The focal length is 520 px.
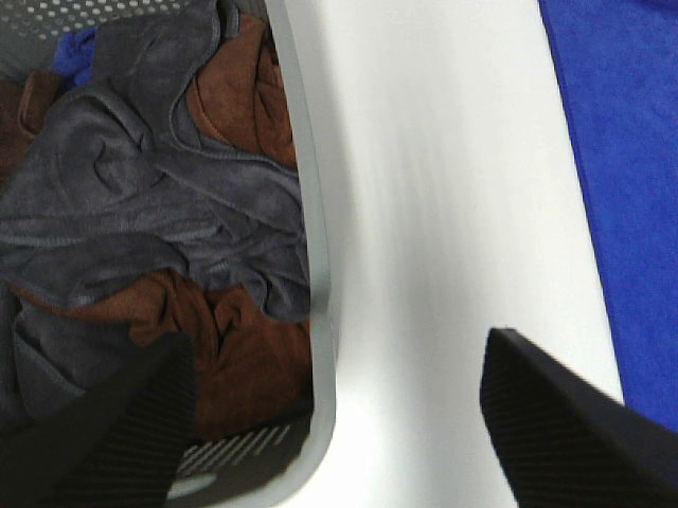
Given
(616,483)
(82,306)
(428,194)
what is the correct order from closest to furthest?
(616,483) < (82,306) < (428,194)

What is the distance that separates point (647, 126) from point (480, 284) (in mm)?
189

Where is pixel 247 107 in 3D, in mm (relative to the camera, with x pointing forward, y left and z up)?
(391, 67, 92)

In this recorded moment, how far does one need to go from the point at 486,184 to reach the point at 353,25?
7.22 inches

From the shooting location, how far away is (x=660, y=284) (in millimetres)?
405

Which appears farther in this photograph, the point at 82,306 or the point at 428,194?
the point at 428,194

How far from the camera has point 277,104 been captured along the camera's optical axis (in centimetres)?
39.4

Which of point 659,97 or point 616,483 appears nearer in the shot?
point 616,483

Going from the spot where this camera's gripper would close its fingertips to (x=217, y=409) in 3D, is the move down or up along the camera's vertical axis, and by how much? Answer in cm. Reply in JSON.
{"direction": "down", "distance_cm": 9.3}

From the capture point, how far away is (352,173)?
44.0 centimetres

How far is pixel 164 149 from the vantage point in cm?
39.0

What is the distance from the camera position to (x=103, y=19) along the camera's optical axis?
1.395 feet

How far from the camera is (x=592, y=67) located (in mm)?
442

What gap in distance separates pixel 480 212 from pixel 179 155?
240mm

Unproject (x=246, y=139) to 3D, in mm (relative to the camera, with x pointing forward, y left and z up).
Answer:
(393, 68, 69)

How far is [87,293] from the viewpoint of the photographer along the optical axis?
1.198ft

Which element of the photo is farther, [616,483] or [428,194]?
[428,194]

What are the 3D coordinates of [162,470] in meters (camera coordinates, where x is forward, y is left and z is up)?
(0.101, 0.033, -0.046)

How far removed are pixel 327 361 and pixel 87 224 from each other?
0.241 m

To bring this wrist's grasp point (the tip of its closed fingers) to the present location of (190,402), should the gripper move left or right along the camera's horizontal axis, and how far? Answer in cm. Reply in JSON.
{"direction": "left", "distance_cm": 3.2}

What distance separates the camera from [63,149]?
0.379 metres

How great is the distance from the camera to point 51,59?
430 millimetres

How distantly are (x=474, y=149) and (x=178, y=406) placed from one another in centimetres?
37.6

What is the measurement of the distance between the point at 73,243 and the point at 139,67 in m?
0.146

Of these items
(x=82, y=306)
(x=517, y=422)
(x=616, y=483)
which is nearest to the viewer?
(x=616, y=483)

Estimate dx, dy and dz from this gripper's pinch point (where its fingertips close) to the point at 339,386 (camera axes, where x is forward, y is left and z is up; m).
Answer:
(0.287, -0.002, -0.090)

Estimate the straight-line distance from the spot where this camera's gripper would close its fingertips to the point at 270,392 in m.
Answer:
0.265
